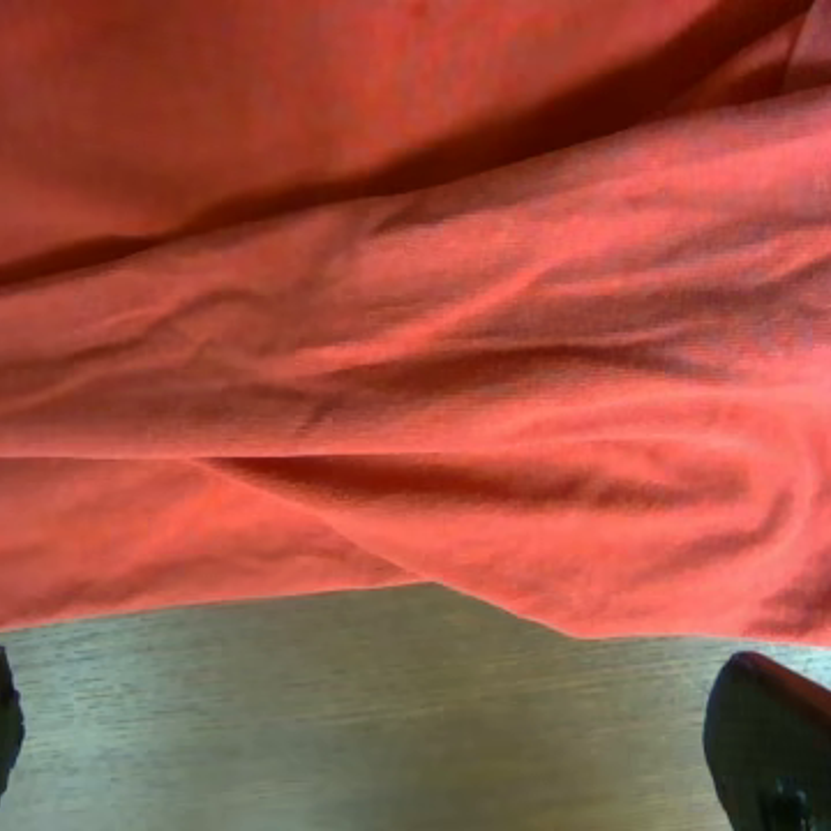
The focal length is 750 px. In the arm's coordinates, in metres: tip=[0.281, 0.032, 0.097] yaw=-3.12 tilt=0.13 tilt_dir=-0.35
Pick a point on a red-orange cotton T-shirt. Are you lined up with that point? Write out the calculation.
Red-orange cotton T-shirt: pixel (167, 303)
Where the gripper would land: (414, 397)
Error right in the image ≈ -0.066 m
Error up in the image ≈ 0.021 m
Image right, in the arm's axes = (cos(yaw), sin(yaw)) = (cos(-3.12), sin(-3.12)) = (-1.000, -0.022)
Image up, in the arm's axes = (-sin(yaw), cos(yaw)) = (0.022, -1.000)
Move = error right · image right + error up · image up = -0.066 · (-1.000, -0.022) + 0.021 · (0.022, -1.000) = (0.066, -0.020) m
Goal = tip + move = (0.281, 0.032) + (0.066, -0.020) = (0.347, 0.012) m
Length of the move = √(0.066² + (-0.020)²) = 0.069 m
Lined up (within 0.02 m)? 0.069 ≥ 0.02, so no
